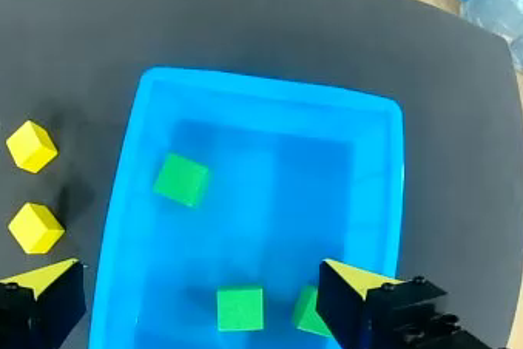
If the yellow cube at (x=33, y=147) gets towed away from the middle of the image, which side goes first, right or left?
A) right B) left
Answer: B) left
From the viewpoint of someone looking back toward the camera, is the yellow cube at (x=33, y=147) right of the green cube at (x=182, y=178)?
A) yes B) no
Answer: A) yes
If the centre marker had to be moved to sit on the green cube at (x=182, y=178), should the marker go right or left?
A) right B) left
Answer: B) left
